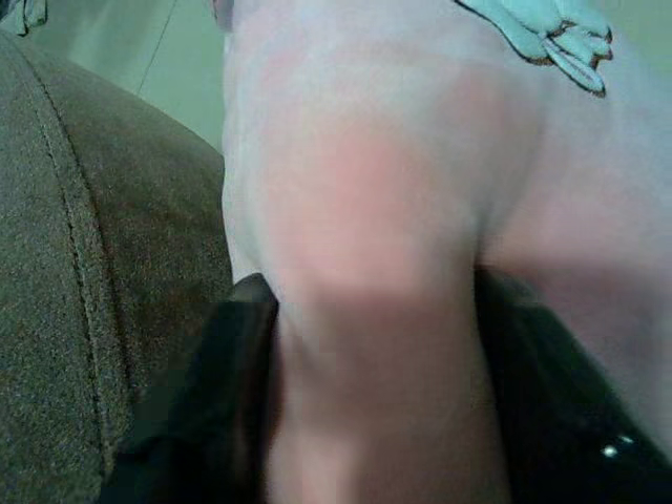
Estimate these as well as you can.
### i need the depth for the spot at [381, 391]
~7.2 centimetres.

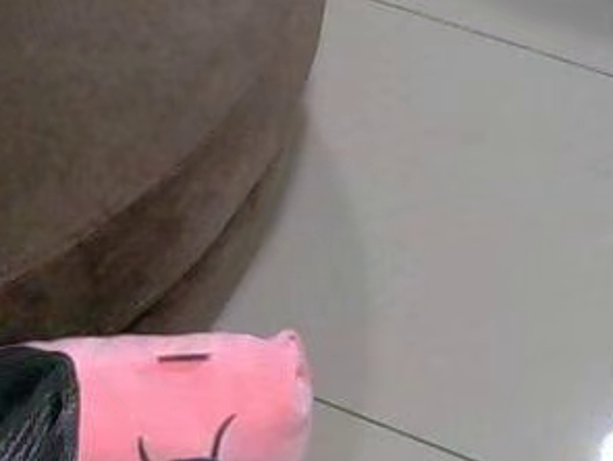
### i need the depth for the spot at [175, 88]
~50.9 centimetres.

